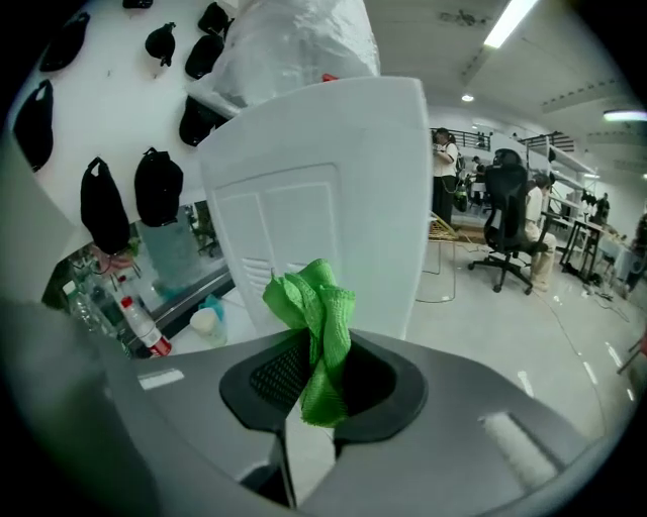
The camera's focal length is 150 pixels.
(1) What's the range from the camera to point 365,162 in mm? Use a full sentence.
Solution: Point 365,162 sits 105 millimetres from the camera.
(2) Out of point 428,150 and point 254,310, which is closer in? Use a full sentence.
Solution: Looking at point 428,150 and point 254,310, what sits nearer the lens is point 428,150.
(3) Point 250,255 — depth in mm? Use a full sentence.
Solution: The distance between the lens and point 250,255 is 196 millimetres.
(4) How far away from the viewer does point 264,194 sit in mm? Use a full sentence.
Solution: The estimated depth of point 264,194 from the camera is 145 millimetres.
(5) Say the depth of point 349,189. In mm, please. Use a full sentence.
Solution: In camera coordinates, point 349,189 has a depth of 119 millimetres.
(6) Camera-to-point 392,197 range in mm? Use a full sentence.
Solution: Along the camera's viewing axis, point 392,197 is 111 millimetres out.
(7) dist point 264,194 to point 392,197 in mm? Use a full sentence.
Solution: distance from point 264,194 to point 392,197 is roughly 123 millimetres
